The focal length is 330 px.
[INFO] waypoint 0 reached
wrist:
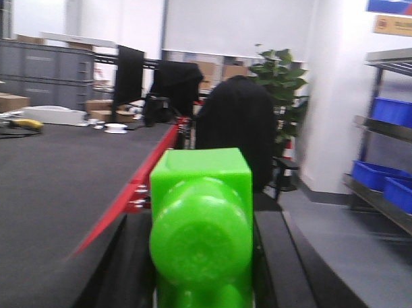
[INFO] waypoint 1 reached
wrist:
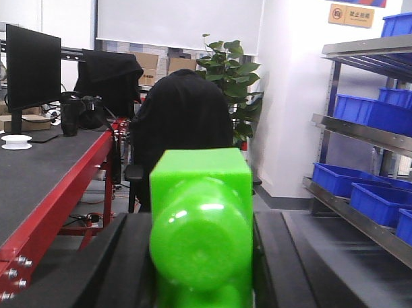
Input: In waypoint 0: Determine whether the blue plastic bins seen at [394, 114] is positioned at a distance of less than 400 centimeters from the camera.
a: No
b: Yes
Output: b
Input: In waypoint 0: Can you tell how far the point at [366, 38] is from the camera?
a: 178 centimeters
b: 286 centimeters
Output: b
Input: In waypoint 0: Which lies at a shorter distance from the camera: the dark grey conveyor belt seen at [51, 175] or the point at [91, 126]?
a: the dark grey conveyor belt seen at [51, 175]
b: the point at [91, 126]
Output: a
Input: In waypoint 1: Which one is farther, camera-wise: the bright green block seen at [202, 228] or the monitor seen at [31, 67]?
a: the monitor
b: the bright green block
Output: a
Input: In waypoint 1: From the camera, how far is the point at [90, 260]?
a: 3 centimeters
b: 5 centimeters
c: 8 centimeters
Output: c
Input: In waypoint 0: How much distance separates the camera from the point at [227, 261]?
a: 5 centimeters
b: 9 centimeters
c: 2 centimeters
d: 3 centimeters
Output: b
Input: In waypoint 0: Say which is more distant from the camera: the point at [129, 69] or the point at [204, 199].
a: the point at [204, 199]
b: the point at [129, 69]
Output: b
